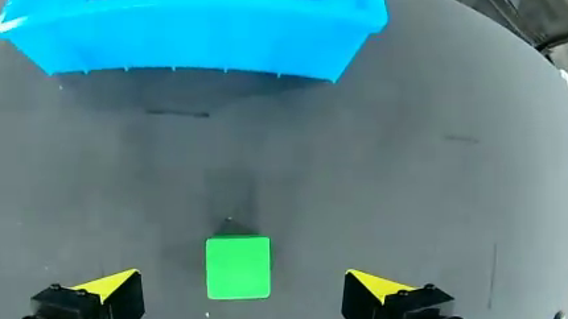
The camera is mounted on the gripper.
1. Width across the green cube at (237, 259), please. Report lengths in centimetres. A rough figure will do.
3 cm
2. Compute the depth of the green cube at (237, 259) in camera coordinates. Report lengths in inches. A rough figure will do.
5 in
